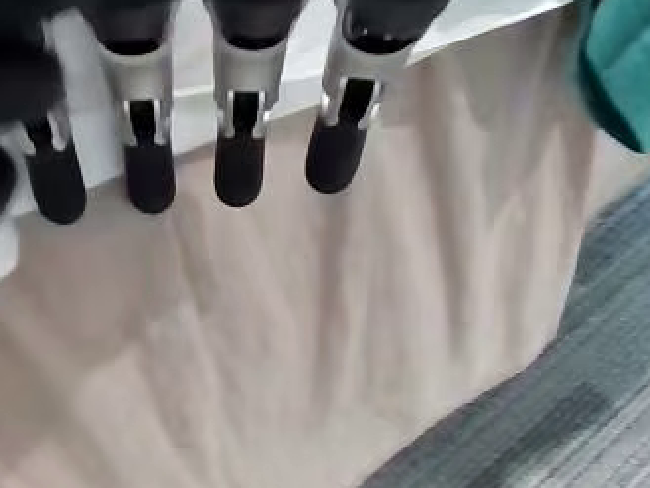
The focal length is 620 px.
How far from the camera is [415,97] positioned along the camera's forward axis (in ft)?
0.843

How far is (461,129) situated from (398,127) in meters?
0.035

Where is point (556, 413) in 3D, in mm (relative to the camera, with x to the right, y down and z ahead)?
(222, 168, 631)

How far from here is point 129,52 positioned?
134 mm

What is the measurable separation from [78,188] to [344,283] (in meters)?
0.140

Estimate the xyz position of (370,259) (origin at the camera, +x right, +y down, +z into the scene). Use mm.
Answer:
(19, 7, 271)

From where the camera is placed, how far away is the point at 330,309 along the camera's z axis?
267 millimetres

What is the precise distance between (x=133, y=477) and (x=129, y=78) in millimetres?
164

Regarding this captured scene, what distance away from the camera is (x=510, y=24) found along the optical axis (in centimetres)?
26.5

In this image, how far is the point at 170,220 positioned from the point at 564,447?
0.528m

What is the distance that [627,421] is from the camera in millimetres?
624

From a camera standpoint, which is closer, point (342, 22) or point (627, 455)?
point (342, 22)

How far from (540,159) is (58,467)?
10.07 inches

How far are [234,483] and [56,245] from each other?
15.0 centimetres

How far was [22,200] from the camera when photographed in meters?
0.163

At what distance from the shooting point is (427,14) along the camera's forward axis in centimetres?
10.7

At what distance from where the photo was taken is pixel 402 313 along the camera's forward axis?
0.988ft

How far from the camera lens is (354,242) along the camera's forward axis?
0.262 meters

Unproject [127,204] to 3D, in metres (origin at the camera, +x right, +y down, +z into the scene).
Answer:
(-0.062, -0.013, 0.191)

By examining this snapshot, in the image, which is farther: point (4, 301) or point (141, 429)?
point (141, 429)

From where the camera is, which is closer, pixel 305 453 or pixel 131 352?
pixel 131 352

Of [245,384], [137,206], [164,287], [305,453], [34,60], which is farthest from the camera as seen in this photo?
[305,453]

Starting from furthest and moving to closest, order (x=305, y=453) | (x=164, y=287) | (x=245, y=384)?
1. (x=305, y=453)
2. (x=245, y=384)
3. (x=164, y=287)
